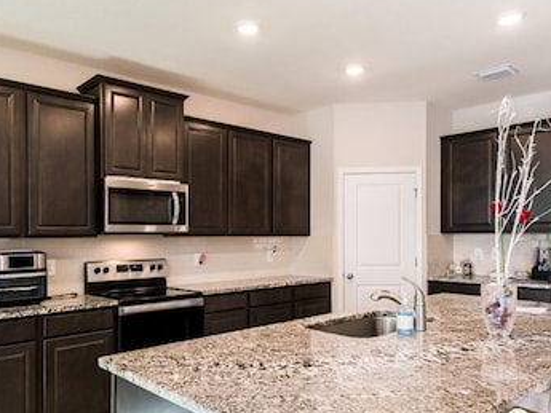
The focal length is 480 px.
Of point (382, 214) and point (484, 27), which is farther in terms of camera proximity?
point (382, 214)

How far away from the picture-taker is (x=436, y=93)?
4.83 metres

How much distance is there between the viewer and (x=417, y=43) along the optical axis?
3.58m

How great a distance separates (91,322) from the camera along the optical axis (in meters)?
3.14

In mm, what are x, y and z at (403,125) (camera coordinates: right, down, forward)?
(1304, -823, 5095)

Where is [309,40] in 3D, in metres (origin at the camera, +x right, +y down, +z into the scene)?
(0.23, -1.16, 3.48)

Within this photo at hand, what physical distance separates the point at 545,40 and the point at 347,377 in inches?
124

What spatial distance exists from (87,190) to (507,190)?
11.4ft

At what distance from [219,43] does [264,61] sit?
48 cm

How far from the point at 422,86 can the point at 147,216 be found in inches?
110

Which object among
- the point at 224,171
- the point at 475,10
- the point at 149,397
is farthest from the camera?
the point at 224,171

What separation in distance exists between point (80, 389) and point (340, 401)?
242cm

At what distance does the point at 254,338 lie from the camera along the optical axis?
2.08 m

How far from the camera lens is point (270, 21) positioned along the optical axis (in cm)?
315

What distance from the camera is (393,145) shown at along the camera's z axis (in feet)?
16.7

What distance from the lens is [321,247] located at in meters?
5.20

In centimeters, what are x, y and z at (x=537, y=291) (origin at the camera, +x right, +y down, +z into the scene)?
(236, 78, 443)

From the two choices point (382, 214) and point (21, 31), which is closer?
point (21, 31)

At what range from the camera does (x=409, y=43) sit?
3575 mm

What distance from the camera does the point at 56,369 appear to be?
295 centimetres

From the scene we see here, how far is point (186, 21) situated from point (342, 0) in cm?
98

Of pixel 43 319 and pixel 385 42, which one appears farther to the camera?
pixel 385 42

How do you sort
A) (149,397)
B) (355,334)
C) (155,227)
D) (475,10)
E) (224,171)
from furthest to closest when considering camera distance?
1. (224,171)
2. (155,227)
3. (475,10)
4. (355,334)
5. (149,397)
